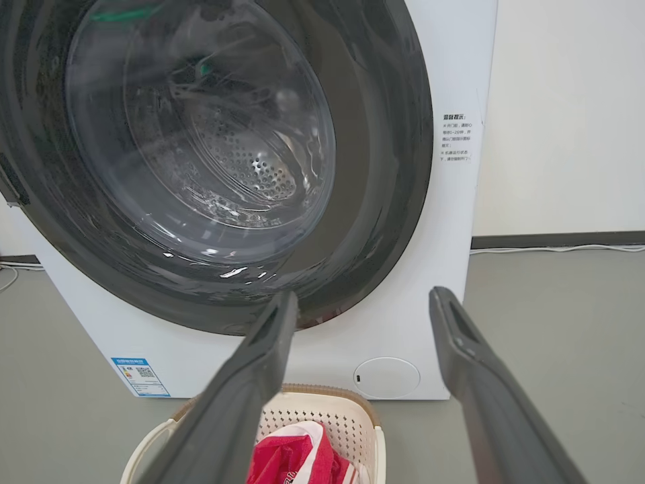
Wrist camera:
| farther target (pixel (496, 143), pixel (420, 186)) | Pixel (496, 143). |
| distance pixel (420, 189) to pixel (496, 143) | 62.9 centimeters. |
| pixel (420, 189) distance from viewpoint | 32.7 centimeters. |
